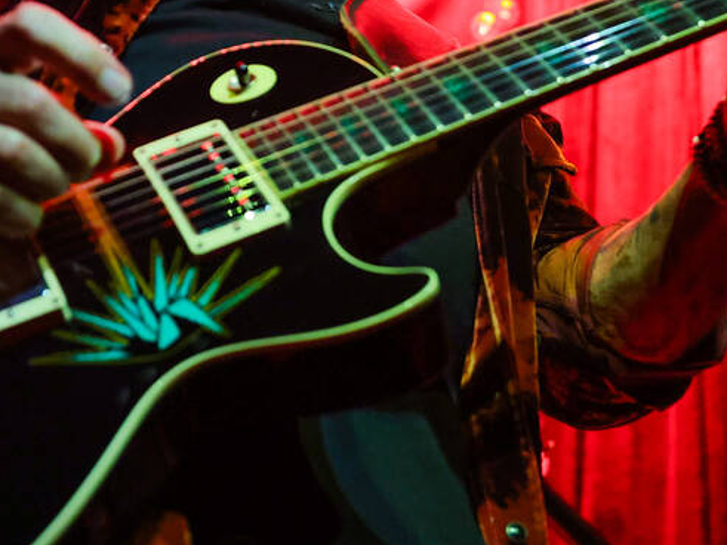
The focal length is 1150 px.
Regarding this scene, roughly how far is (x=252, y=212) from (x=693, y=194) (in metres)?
0.57

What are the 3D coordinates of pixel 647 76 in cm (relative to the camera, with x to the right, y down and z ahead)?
(127, -88, 508)

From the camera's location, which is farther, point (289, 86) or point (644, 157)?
point (644, 157)

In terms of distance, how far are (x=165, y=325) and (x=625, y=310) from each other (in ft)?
2.22

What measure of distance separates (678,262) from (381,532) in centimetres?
53

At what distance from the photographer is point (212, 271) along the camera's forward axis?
109 centimetres

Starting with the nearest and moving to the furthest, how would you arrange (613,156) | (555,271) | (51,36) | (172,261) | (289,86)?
(51,36), (172,261), (289,86), (555,271), (613,156)

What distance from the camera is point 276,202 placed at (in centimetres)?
113

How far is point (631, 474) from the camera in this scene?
4.48 m

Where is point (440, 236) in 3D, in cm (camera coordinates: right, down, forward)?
(9, -4, 134)

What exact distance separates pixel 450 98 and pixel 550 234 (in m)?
0.52

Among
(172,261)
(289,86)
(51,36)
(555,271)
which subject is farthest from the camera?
(555,271)

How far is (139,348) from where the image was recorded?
3.37 ft

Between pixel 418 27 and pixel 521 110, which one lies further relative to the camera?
pixel 418 27

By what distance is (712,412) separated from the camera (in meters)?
4.59

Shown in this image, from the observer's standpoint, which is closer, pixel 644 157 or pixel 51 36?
pixel 51 36

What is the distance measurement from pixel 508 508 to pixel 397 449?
155mm

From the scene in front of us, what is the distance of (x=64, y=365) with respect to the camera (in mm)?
1010

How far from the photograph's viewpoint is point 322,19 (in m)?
1.61

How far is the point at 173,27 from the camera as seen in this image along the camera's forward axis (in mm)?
1530

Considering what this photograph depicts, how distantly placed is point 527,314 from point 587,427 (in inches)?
15.1

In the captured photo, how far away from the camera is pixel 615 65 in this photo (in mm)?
1271

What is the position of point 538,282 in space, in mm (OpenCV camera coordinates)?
(253, 13, 1664)
